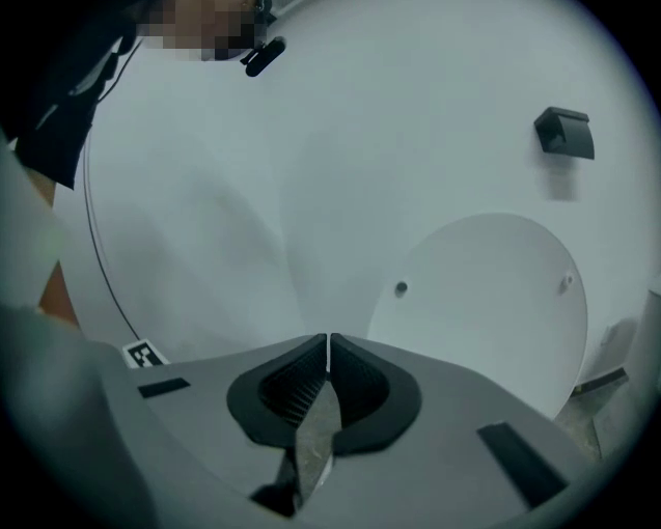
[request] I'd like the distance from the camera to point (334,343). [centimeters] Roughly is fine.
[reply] 10 centimeters.
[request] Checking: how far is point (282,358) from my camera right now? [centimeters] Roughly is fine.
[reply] 7 centimeters.
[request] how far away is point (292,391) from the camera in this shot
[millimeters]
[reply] 69 millimeters.
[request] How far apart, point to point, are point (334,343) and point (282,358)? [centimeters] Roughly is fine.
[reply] 4 centimeters.
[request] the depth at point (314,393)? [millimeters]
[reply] 89 millimeters.
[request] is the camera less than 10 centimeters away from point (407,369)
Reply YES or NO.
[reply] YES.
